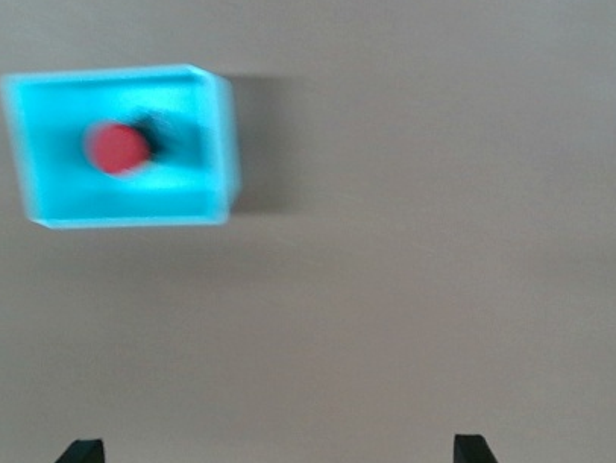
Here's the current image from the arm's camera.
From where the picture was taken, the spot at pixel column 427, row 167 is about forty-six centimetres away.
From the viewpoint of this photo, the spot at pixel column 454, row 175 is forty-six centimetres away.
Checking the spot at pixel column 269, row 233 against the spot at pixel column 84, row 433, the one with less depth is the spot at pixel column 269, row 233.
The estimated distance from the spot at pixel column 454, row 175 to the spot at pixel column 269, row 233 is sixteen centimetres.
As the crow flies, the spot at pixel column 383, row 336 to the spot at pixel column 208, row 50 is twenty-eight centimetres.
